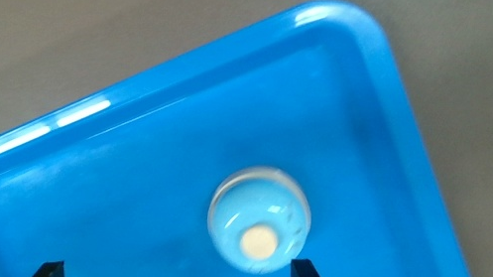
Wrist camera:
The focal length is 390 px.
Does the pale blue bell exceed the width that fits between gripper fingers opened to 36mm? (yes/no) yes
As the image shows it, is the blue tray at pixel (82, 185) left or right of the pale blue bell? left
